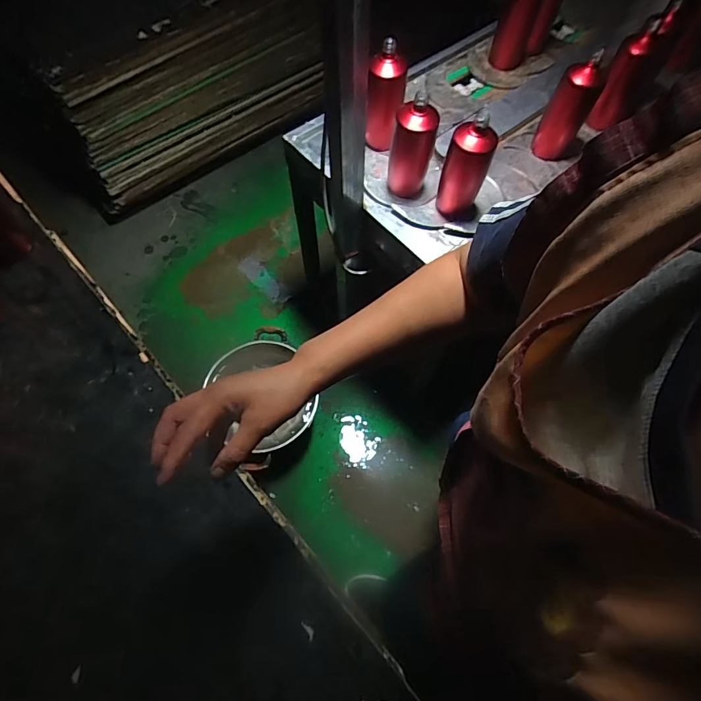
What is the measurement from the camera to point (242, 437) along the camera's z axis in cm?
35.4

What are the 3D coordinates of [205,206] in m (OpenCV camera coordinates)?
(-0.604, -0.598, 1.783)

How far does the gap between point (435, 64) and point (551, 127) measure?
1.198 feet

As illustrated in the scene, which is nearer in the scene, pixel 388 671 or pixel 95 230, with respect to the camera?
pixel 388 671

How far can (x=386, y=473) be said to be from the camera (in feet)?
4.351

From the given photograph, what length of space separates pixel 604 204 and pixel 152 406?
591mm

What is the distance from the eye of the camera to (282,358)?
1312 mm

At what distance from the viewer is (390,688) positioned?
0.488 m

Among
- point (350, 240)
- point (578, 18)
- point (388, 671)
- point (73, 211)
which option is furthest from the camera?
point (73, 211)

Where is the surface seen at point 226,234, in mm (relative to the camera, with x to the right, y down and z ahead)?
(-515, -482, 1789)

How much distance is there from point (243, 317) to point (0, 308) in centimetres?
89.0

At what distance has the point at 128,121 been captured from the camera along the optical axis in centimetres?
143.9

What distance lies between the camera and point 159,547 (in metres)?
0.546

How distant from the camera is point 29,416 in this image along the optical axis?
61.1 cm

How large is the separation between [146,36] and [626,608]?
1754 mm

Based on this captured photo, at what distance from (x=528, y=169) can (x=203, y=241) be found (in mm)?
1258

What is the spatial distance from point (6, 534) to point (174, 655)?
0.252 meters

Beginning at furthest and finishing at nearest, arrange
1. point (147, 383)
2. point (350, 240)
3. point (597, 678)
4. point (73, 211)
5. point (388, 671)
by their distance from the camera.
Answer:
point (73, 211) > point (350, 240) > point (147, 383) > point (388, 671) > point (597, 678)

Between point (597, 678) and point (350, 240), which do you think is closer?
point (597, 678)

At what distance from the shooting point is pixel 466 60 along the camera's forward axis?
109.2 centimetres

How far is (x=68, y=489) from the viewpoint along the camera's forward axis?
1.855 feet

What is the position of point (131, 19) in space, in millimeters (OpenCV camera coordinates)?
(-653, -987, 1279)
